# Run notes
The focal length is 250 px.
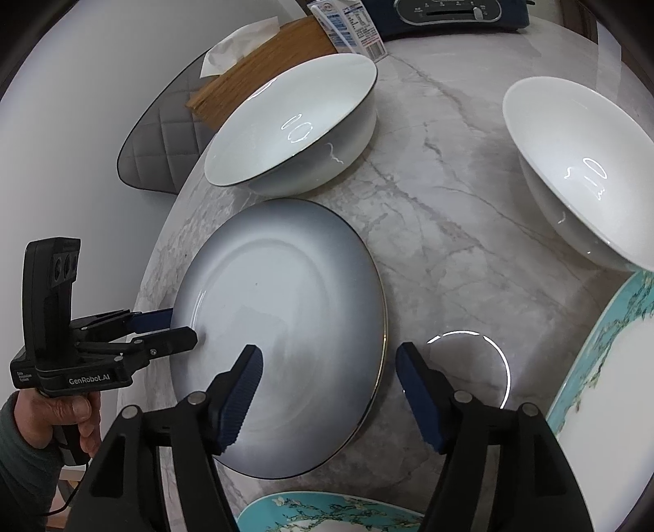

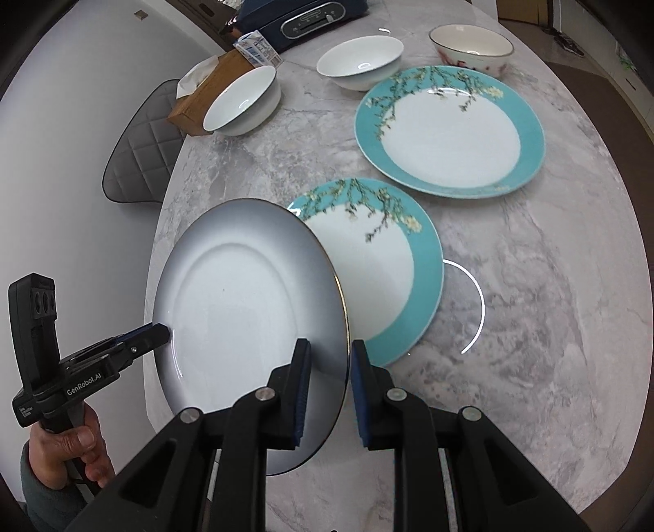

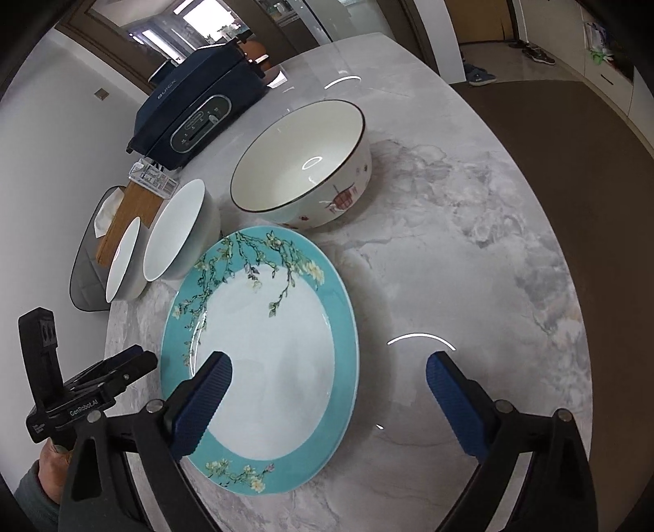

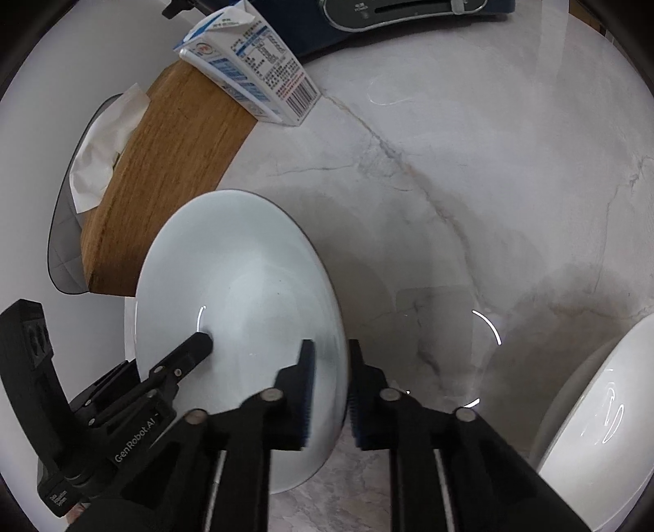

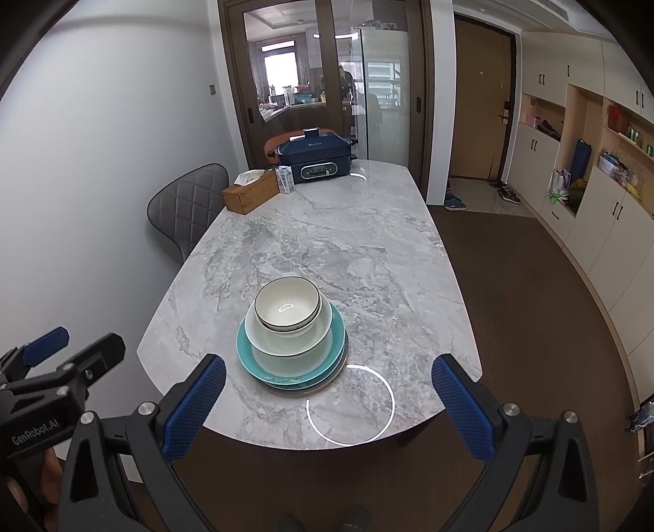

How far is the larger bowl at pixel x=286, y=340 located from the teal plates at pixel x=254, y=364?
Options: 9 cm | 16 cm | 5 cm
9 cm
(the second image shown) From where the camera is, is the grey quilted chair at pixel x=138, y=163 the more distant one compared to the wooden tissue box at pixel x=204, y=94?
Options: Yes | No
Yes
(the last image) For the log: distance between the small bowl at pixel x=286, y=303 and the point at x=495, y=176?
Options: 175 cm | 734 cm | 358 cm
358 cm
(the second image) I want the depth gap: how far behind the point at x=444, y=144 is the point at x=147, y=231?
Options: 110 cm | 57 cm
57 cm
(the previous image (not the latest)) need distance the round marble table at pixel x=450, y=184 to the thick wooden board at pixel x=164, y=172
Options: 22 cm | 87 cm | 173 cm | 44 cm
22 cm
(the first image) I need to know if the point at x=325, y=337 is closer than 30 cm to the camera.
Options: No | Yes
Yes
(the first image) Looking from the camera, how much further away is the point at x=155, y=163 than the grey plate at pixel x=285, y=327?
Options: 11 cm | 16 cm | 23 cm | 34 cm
34 cm
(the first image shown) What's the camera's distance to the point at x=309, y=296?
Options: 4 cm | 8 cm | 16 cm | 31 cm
16 cm
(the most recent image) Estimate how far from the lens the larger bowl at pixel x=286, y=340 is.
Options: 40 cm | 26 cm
40 cm
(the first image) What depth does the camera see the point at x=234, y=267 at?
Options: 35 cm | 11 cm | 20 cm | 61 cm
20 cm
